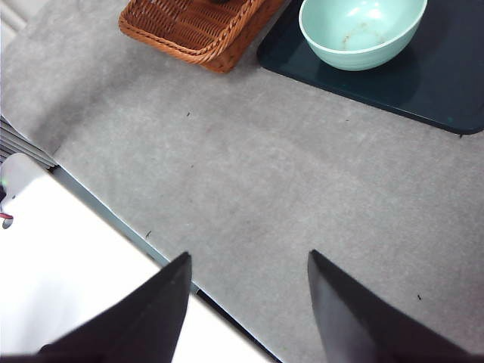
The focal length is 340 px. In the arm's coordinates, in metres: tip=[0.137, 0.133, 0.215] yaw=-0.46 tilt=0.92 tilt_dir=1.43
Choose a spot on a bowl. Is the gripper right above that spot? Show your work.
Bowl: pixel (361, 29)
Spot straight below the gripper: (336, 318)
Error right in the picture ≈ 0.064 m
Error up in the picture ≈ 0.303 m
Picture right, in the arm's axes = (cos(yaw), sin(yaw)) = (cos(-0.46), sin(-0.46)) = (0.896, -0.444)
Picture up, in the arm's axes = (-sin(yaw), cos(yaw)) = (0.444, 0.896)
Move = error right × picture right + error up × picture up = 0.064 × (0.896, -0.444) + 0.303 × (0.444, 0.896) = (0.192, 0.243) m
Target = tip + move = (0.137, 0.133) + (0.192, 0.243) = (0.329, 0.376) m
Distance to move = √(0.192² + 0.243²) = 0.310 m
Lined up (within 0.02 m)? 0.310 ≥ 0.02, so no
